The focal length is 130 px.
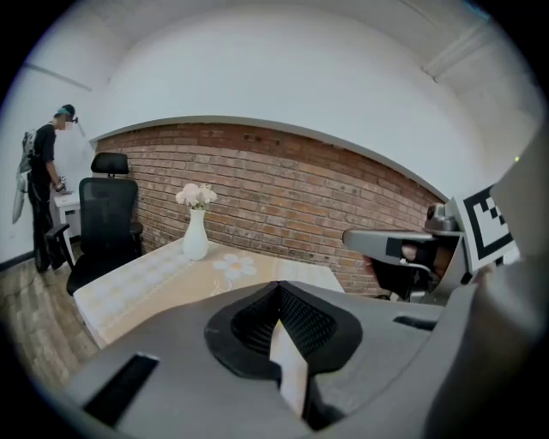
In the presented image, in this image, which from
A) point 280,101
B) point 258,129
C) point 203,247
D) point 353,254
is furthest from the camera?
point 353,254

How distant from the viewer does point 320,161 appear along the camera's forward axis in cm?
70.9

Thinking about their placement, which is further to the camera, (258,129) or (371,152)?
(258,129)

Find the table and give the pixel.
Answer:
(154, 279)

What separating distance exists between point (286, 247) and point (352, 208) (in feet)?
1.603

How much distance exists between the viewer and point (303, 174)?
2.383 feet

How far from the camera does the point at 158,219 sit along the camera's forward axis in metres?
0.798

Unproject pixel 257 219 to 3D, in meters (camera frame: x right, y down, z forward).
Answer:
(-0.106, 0.005, 0.777)

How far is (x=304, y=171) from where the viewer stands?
72.3 cm

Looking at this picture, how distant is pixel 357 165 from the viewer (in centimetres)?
70.3

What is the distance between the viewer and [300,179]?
732 mm

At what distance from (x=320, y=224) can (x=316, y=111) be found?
63.1 cm

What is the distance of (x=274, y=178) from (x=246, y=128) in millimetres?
366

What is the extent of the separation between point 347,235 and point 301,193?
623mm

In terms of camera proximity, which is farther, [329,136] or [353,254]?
[353,254]

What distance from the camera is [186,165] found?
731 millimetres

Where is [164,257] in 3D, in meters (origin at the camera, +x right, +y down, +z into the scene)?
(-0.437, 0.153, 0.408)

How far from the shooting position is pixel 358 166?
704mm
